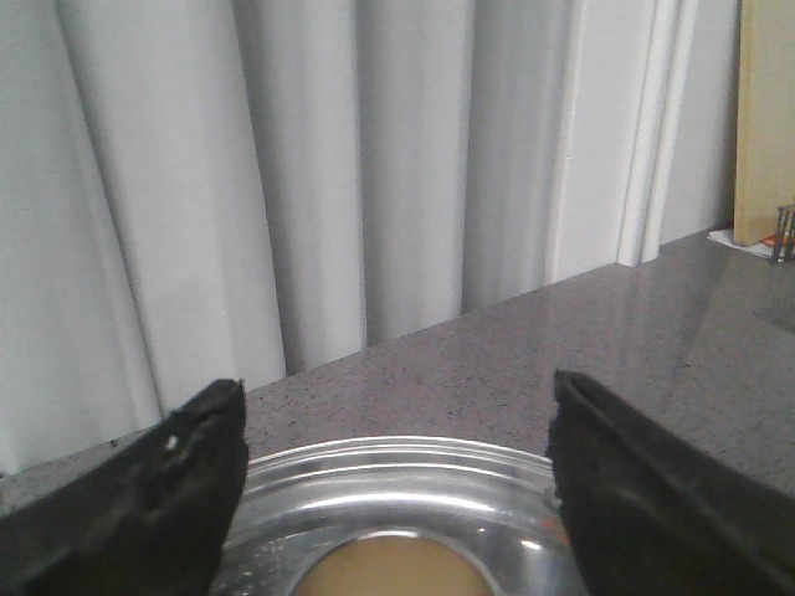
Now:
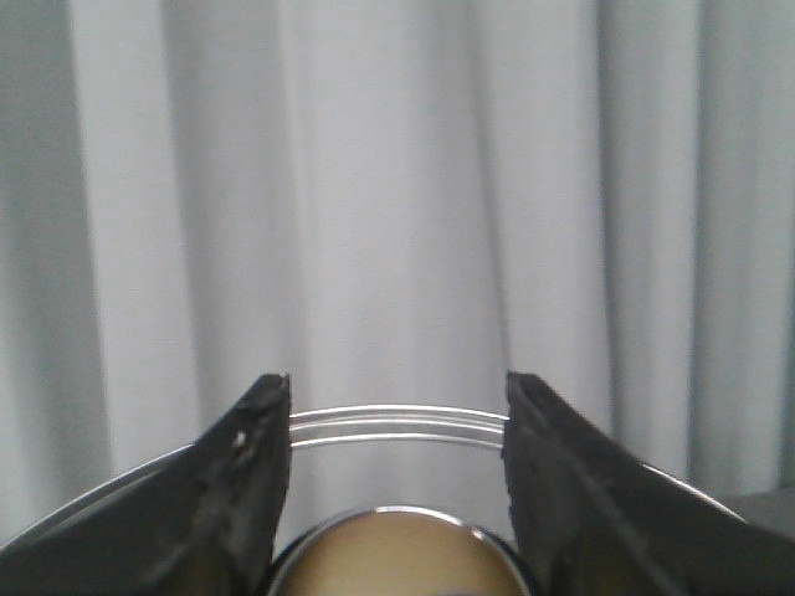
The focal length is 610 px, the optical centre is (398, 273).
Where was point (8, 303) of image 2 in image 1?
out of view
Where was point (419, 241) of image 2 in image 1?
out of view
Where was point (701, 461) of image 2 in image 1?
[385, 296]
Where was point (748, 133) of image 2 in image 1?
out of view
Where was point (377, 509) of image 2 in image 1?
moved
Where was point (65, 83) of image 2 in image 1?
out of view
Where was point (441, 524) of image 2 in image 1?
moved
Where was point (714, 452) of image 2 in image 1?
[398, 284]
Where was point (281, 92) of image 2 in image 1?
out of view
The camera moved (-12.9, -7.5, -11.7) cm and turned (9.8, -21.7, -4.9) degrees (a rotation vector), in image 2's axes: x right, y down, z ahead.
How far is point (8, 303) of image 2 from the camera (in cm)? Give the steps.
In image 1: out of view, so can't triangulate
Depth by eye ≈ 46.4 cm
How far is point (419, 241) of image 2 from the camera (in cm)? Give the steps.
In image 1: out of view, so can't triangulate
Depth by eye ≈ 52.6 cm
